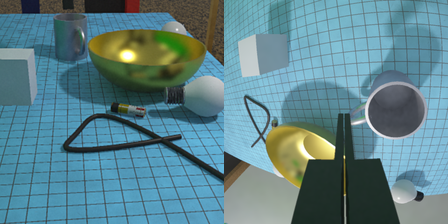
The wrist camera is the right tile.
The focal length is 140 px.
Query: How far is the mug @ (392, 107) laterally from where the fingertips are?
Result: Right: 7.7 centimeters
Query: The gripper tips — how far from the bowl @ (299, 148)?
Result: 22.6 centimeters
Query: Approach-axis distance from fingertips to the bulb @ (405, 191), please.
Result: 4.0 centimeters
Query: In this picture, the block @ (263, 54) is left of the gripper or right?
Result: Left
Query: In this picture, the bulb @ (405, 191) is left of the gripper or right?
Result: Right
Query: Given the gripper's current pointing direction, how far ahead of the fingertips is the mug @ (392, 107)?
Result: 8.5 centimeters
